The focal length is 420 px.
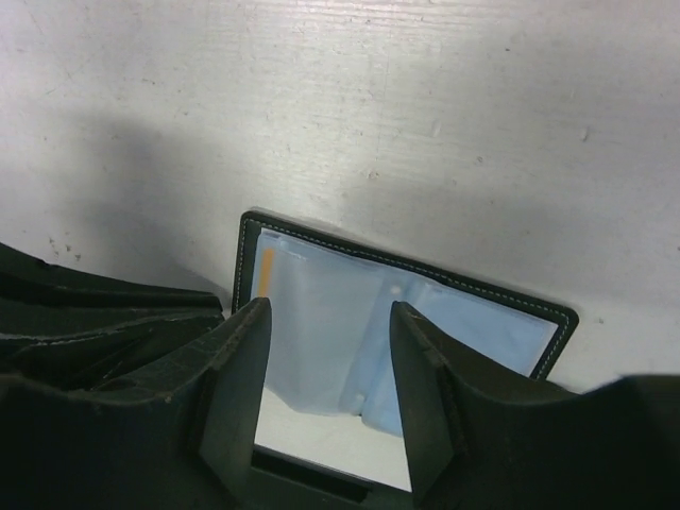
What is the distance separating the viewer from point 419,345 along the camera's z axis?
0.099 metres

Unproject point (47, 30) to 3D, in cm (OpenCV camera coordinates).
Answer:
(-13.4, -10.3, 19.1)

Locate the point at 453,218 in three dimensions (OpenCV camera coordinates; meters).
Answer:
(0.049, -0.015, 0.178)

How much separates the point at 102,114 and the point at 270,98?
89mm

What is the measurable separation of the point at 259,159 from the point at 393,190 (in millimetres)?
62

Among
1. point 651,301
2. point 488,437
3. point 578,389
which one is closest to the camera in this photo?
point 488,437

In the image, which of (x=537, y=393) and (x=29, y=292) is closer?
(x=537, y=393)

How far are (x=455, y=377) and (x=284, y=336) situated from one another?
0.146m

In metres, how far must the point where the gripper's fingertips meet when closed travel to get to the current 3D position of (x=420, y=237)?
0.059

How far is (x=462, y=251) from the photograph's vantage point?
183 millimetres

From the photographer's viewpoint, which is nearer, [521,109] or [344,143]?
[521,109]

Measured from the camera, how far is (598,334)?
0.182 meters

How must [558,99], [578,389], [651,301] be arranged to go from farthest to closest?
[578,389]
[651,301]
[558,99]

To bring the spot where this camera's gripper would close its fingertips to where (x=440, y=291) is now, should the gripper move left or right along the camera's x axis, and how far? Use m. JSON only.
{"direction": "right", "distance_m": 0.049}

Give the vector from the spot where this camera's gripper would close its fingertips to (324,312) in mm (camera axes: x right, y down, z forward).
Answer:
(-4, 10, 54)

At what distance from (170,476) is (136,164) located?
182mm

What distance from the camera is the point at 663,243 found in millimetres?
160

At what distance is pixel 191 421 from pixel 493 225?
0.475 feet

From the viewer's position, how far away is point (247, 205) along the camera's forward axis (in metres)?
0.202

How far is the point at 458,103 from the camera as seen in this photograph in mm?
159

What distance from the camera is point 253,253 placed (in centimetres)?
20.5

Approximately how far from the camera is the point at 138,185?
8.41 inches

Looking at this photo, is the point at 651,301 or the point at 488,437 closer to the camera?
the point at 488,437

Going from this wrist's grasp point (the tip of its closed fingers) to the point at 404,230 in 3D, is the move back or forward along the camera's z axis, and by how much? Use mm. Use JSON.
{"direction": "forward", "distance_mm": 37}

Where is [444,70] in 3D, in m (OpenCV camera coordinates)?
(0.040, -0.068, 0.155)

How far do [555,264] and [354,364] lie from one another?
0.348 ft

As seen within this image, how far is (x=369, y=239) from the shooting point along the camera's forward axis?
193 mm
